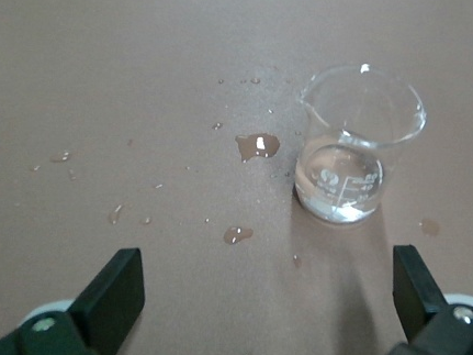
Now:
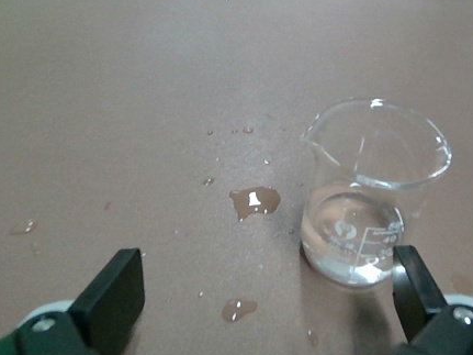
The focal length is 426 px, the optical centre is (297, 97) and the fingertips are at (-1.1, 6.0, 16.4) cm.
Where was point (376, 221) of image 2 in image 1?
[361, 170]
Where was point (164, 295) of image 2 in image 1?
[176, 218]
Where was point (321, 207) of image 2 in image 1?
[313, 155]
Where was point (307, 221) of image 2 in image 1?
[300, 167]
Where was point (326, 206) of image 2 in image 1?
[318, 154]
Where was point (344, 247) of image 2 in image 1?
[328, 191]
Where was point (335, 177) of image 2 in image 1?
[325, 132]
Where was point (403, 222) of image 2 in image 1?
[382, 173]
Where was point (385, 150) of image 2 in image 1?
[370, 111]
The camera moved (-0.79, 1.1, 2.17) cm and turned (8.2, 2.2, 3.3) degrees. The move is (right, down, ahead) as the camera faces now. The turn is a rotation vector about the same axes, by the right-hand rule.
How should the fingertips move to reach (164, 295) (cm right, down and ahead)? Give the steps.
In image 1: (176, 218)
Lens distortion: small
With the camera's turn undone = (176, 218) rotated by (-8.2, -2.2, -3.3) degrees = (160, 297)
Disparity in x = 160 - 164 = -4 px, too small to triangulate
Depth by eye ≈ 16.0 cm
Right of the camera = (x - centre x) * depth / focal length = (164 - 297) * 16.0 / 426 = -5.0 cm
Down from the camera = (y - centre y) * depth / focal length = (295 - 97) * 16.0 / 426 = 7.4 cm
From the fingertips = (right, down, depth) - fingertips = (-5.0, 7.4, 16.0) - (-1.1, 6.0, 16.4) = (-3.9, 1.4, -0.4) cm
Between the fingers? maybe
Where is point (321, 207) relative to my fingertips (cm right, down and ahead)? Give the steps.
In image 1: (313, 155)
Lens distortion: small
With the camera's turn undone = (313, 155) rotated by (-8.2, -2.2, -3.3) degrees = (302, 218)
Disparity in x = 302 - 321 = -19 px
Pixels from centre = 302 - 297 = 5 px
Depth = (focal length * move right - pixels from centre * move ahead) / disparity = (426 * (-0.79) - 5 * 2.17) / (-19) = (-336.54 - 10.85) / (-19) = -347.39 / (-19) = 18.3 cm
Right of the camera = (x - centre x) * depth / focal length = (321 - 297) * 18.3 / 426 = 1.0 cm
Down from the camera = (y - centre y) * depth / focal length = (207 - 97) * 18.3 / 426 = 4.7 cm
From the fingertips = (right, down, depth) - fingertips = (1.0, 4.7, 18.3) - (-1.1, 6.0, 16.4) = (2.1, -1.3, 1.9) cm
Between the fingers? no
